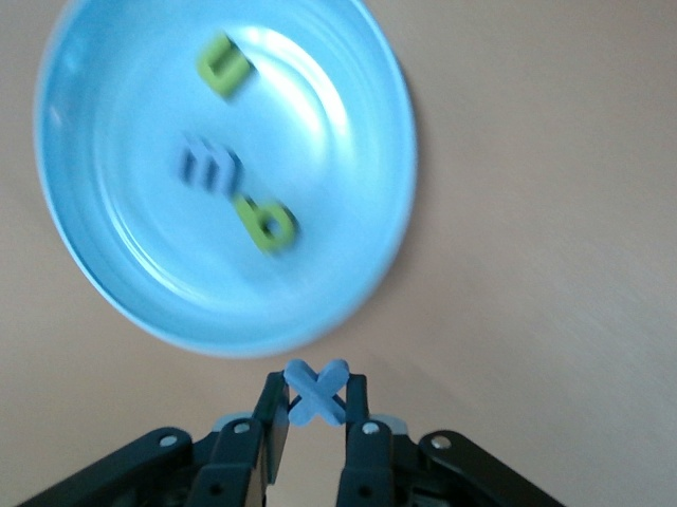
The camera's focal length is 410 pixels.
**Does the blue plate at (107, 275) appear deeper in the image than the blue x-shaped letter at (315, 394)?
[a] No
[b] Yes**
b

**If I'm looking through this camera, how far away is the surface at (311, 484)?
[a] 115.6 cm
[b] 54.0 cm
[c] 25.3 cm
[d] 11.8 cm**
c

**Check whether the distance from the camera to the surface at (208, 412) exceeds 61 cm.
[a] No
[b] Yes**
a

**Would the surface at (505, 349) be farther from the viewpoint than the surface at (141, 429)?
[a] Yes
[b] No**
b

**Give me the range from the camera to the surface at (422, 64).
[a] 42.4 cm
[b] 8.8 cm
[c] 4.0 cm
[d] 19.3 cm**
d

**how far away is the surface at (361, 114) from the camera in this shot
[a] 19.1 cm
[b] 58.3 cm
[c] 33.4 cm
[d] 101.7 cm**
a

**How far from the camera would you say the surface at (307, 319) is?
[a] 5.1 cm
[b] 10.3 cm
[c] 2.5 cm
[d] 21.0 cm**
d

